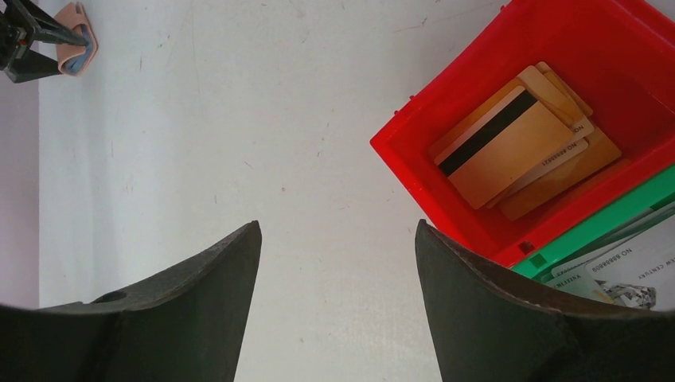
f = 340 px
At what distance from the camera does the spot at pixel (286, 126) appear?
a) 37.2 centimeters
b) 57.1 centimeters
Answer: a
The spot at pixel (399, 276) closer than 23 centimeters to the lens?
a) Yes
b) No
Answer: b
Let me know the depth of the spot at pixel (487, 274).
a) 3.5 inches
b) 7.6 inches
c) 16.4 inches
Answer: a
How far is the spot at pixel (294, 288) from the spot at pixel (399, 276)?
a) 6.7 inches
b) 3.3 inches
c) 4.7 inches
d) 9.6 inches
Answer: c
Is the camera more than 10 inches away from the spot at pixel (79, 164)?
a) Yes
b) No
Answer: a
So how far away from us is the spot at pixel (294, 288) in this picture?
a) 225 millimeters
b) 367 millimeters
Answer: b
